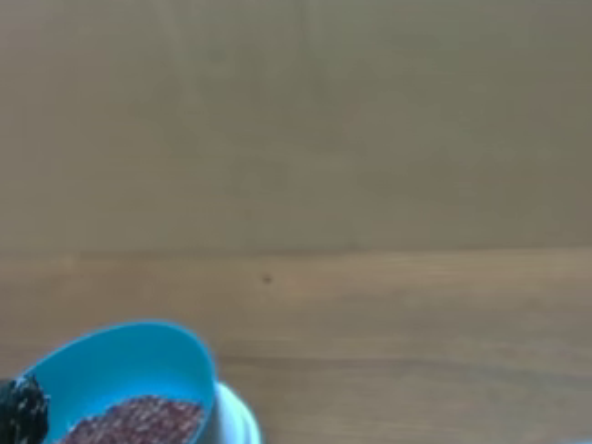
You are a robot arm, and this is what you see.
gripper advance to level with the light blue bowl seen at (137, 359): 28.6 cm
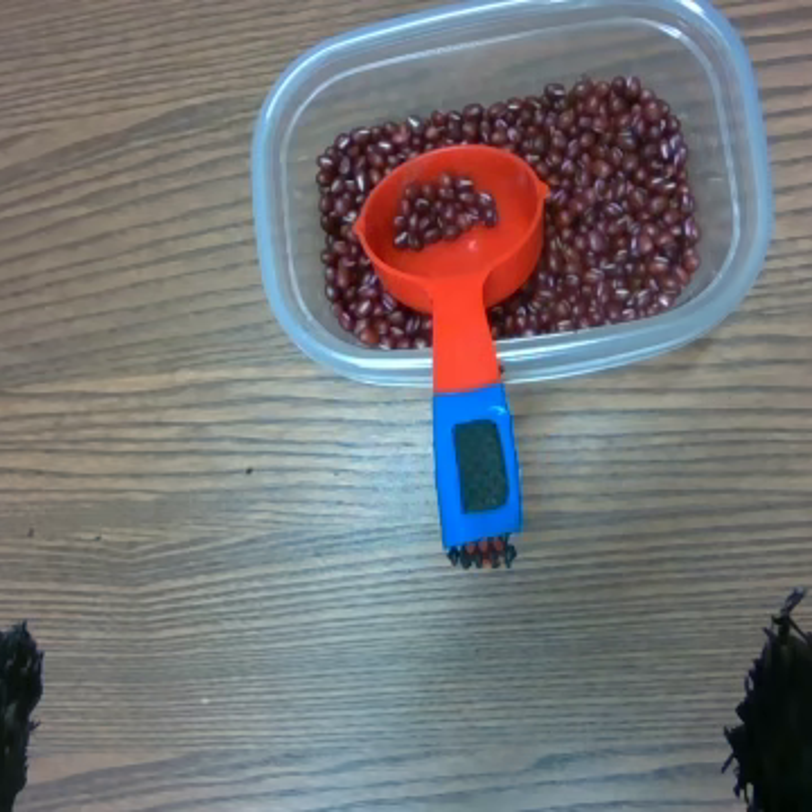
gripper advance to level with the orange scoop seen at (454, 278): 15.9 cm
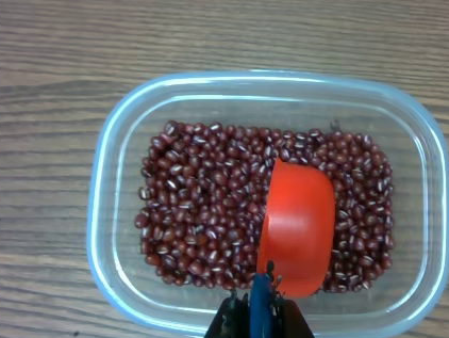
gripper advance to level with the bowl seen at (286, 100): 9.4 cm
